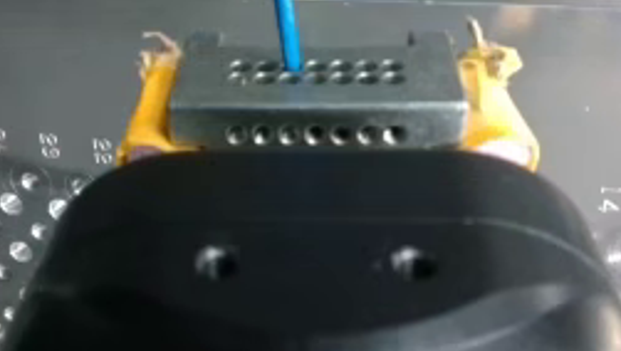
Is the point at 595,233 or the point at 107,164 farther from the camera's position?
the point at 107,164

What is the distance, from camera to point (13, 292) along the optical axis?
28.8cm

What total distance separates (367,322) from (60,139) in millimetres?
205

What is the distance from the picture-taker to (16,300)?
28.9cm

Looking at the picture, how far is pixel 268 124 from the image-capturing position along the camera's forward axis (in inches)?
4.73

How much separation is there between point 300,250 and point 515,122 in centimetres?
6.3

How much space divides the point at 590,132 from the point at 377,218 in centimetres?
14.5

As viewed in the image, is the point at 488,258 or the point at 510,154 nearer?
the point at 488,258

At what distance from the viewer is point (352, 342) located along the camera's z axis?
0.224 ft

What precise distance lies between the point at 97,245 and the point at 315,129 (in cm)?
5.0

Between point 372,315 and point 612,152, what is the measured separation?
0.16 metres

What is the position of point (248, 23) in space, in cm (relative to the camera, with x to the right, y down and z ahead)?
(-1.8, -4.4, 21.9)

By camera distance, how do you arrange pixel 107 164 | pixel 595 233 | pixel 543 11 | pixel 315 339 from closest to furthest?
pixel 315 339, pixel 543 11, pixel 595 233, pixel 107 164

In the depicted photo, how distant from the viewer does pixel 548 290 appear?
76mm

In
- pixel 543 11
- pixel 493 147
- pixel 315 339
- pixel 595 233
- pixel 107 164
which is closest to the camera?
pixel 315 339

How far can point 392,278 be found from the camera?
7.5 centimetres

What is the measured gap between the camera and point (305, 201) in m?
0.09

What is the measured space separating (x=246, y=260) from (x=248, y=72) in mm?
56

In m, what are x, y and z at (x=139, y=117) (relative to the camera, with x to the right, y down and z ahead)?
(-0.029, -0.010, 0.127)

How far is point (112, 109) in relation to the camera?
9.54 inches

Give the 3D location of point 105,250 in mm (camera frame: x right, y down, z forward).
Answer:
(-22, 8, 79)

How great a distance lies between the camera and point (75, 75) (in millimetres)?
240

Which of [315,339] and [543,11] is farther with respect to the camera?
[543,11]
